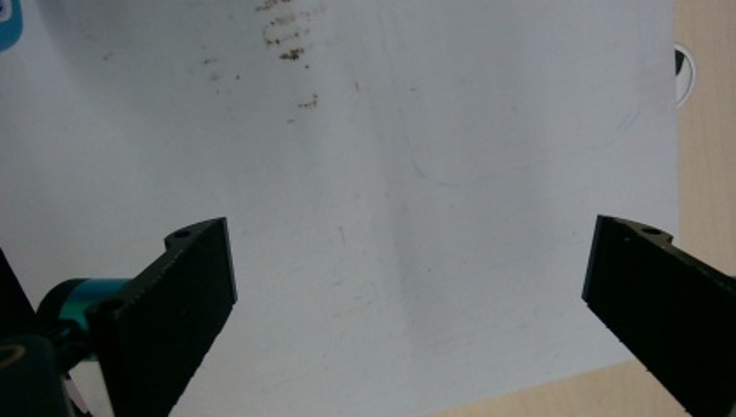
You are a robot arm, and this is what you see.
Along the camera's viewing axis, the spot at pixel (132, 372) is 0.061 metres out.
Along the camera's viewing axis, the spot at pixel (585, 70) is 0.267 metres out.
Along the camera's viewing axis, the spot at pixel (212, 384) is 0.309 metres out.
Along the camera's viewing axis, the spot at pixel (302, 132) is 0.264 metres out.
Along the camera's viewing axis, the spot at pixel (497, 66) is 0.263 metres out.
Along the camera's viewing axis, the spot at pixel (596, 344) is 0.326 metres out.
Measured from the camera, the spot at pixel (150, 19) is 0.241 metres away.
